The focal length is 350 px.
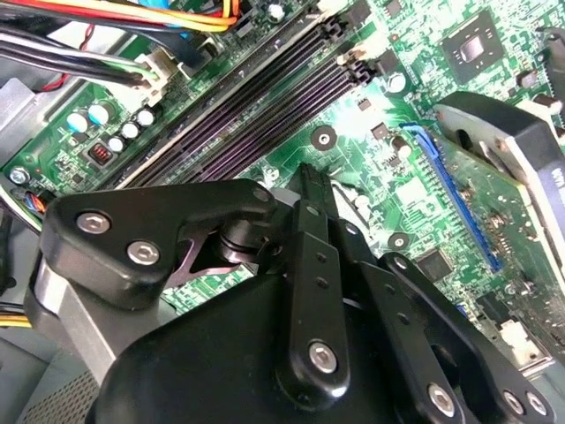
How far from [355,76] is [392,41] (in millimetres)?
24

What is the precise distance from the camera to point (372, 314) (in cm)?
8.8

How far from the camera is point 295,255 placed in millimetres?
92

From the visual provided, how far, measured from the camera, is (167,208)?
0.290ft

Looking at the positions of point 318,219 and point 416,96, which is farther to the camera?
point 416,96

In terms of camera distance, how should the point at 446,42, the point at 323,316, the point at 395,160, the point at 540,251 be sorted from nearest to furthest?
the point at 323,316, the point at 540,251, the point at 446,42, the point at 395,160

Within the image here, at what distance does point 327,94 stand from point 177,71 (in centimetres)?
6.2

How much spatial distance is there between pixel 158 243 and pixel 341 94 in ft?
0.341

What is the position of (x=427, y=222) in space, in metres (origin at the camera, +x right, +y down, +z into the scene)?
(0.079, 0.007, 0.189)

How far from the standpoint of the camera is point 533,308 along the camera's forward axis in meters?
0.179

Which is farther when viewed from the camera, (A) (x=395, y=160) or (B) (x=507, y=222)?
(A) (x=395, y=160)

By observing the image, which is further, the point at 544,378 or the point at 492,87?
the point at 544,378

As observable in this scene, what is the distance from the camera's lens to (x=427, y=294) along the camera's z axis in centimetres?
10.9

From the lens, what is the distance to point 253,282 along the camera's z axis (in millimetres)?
85

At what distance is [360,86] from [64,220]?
0.413 feet

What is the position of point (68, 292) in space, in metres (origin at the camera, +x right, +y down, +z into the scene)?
(-0.043, 0.017, 0.070)

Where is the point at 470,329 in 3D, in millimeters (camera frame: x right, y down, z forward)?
(55, 35, 101)

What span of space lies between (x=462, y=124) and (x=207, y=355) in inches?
4.32

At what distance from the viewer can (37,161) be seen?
156 mm

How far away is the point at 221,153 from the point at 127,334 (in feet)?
0.333

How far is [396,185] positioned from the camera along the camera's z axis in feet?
0.579

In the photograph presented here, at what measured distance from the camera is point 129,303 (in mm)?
71

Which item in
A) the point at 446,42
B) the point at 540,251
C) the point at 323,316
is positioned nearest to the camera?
the point at 323,316
